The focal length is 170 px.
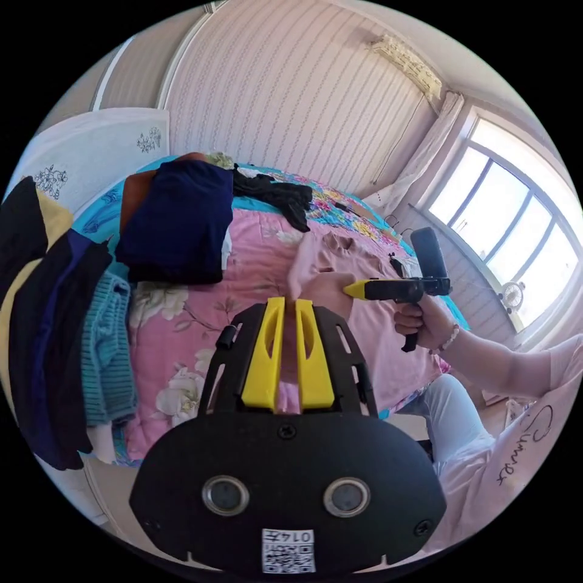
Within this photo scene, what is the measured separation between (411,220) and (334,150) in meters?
1.387

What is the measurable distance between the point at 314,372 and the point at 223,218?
0.421m

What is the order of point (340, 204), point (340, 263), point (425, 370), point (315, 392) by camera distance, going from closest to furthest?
point (315, 392), point (425, 370), point (340, 263), point (340, 204)

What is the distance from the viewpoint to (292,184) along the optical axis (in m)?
1.011

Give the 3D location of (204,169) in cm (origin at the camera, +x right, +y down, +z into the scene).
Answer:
(-25.5, -36.5, 36.5)

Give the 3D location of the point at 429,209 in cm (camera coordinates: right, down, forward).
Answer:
(193.1, -123.9, 176.5)

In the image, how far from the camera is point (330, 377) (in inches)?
2.77

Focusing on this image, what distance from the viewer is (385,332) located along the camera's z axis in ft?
1.735

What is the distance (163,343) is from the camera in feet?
0.932

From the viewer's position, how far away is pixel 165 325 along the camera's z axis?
0.308 meters

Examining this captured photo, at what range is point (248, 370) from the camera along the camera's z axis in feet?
0.232

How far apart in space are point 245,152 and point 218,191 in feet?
5.495

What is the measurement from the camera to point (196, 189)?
33.4cm

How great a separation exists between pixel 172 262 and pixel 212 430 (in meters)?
0.377

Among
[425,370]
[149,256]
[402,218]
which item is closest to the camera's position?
[149,256]

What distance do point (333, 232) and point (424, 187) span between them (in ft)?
6.664

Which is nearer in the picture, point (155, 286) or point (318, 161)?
point (155, 286)

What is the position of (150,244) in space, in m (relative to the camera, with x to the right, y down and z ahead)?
(-0.298, -0.110, 0.271)

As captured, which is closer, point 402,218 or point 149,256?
point 149,256

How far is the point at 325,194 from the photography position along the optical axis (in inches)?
59.15

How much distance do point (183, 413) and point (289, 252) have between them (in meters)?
0.594

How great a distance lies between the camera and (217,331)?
0.351 metres

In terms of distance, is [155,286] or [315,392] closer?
[315,392]
